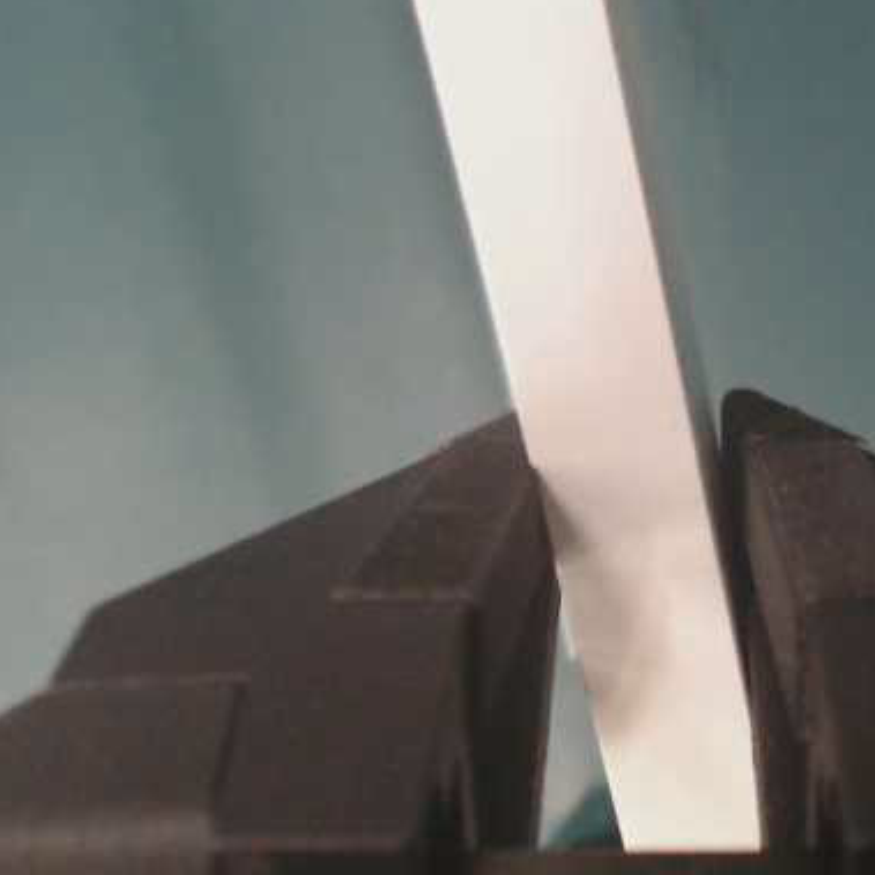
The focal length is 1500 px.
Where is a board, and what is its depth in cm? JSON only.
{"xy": [522, 70], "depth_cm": 12.2}
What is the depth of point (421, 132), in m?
0.372
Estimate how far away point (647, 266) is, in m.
0.125
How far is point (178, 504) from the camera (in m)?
0.407
